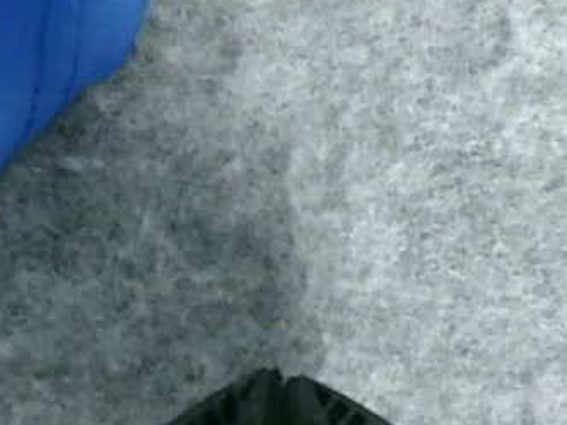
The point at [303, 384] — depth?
12.3 cm.
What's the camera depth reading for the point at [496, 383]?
13.3 cm.
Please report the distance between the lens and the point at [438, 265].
13.7 cm.
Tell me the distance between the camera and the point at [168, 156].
14.7 cm.
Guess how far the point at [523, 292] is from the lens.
13.4 cm.
